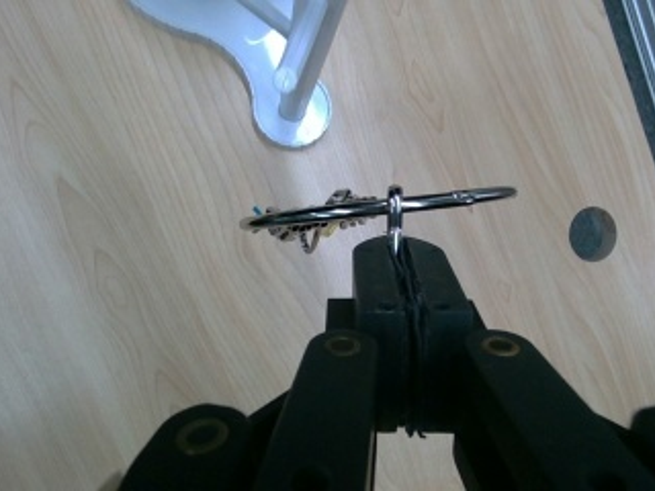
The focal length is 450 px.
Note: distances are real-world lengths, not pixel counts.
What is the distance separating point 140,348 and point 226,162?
150 mm

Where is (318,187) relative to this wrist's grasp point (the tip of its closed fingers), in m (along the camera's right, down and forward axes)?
(-0.023, -0.054, 0.235)

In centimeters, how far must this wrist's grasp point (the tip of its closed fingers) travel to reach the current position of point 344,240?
24.0

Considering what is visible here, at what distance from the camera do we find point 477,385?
2.55 inches

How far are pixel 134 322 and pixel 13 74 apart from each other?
187mm

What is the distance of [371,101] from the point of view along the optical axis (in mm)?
351

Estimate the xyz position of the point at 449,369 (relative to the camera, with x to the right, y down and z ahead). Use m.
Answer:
(0.022, 0.022, 0.079)

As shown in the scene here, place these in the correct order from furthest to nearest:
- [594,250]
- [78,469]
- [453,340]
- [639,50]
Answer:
[639,50]
[594,250]
[78,469]
[453,340]

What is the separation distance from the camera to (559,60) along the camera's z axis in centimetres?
37.4

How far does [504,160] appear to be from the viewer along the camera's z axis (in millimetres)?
369

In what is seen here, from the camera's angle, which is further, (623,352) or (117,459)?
(623,352)

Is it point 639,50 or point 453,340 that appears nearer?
point 453,340

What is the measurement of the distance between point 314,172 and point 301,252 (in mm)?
63

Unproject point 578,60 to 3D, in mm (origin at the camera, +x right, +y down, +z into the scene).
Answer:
(221, -164, 377)

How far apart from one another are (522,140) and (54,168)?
0.363 m

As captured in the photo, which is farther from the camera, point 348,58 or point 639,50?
point 639,50

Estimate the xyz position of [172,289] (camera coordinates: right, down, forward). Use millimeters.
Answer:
(-113, 32, 333)

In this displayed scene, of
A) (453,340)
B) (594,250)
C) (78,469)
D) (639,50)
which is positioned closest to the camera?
(453,340)

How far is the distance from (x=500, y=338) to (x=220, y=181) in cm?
29.1

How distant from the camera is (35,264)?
31.9 cm

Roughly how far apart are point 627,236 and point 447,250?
0.587ft

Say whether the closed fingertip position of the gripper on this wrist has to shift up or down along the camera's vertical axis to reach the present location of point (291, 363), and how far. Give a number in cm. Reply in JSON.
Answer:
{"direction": "down", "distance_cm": 8.3}

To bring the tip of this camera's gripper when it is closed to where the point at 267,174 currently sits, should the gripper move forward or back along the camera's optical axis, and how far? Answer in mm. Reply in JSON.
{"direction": "forward", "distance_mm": 229}

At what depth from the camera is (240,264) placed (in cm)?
34.0

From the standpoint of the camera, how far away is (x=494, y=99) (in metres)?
0.366

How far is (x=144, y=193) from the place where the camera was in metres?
0.328

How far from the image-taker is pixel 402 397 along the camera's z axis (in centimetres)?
8.1
